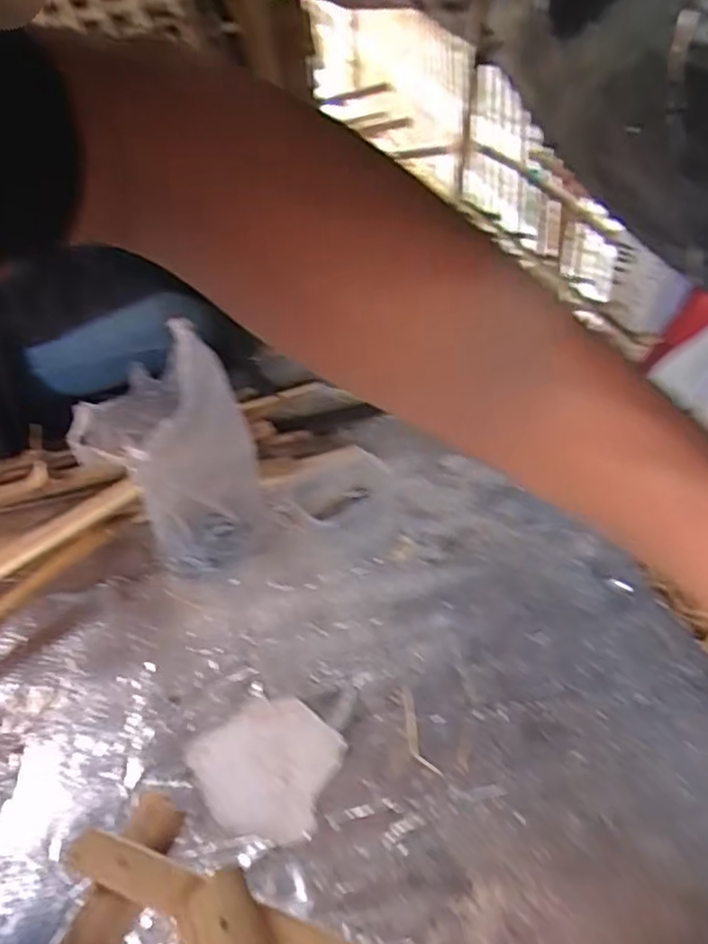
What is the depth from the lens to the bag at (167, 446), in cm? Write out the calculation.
Edges: (81, 403), (218, 566)
Physical size parallel to the image plane ≈ 19.1 cm
Apparent size = √((218 − 81)² + (566 − 403)²) = 213 px
Focal length ≈ 630 px
Depth = focal length × physical size / apparent size = 630 × 19.1 / 213 = 56.5 cm
